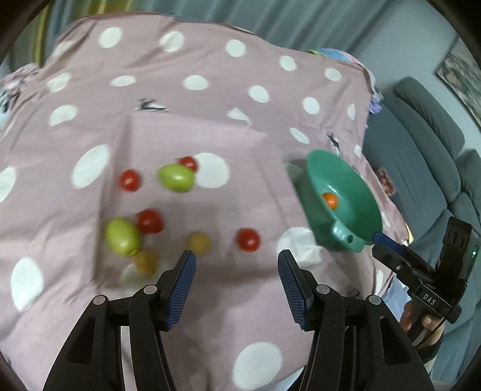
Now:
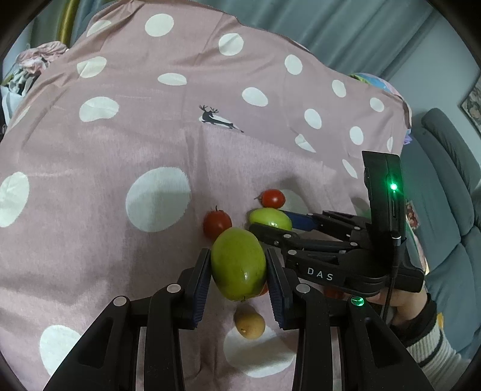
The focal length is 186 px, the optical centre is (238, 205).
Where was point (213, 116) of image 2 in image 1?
[149, 105]
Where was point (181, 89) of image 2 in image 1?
[127, 88]
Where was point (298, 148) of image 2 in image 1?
[227, 118]
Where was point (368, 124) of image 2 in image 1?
[324, 94]
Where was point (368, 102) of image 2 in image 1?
[322, 73]
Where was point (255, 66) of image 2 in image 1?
[197, 56]
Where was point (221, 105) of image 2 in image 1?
[162, 95]
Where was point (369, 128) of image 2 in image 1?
[325, 98]
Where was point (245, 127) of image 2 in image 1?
[177, 109]
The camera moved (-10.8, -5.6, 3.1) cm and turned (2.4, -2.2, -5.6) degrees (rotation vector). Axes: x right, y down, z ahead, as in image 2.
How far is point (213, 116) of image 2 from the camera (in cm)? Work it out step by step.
Match in image 1: (149, 105)
Lens distortion: too large to triangulate
Depth by eye ≈ 29.7 cm
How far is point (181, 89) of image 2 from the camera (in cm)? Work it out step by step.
Match in image 1: (127, 88)
Lens distortion: too large to triangulate
Depth by eye ≈ 30.9 cm
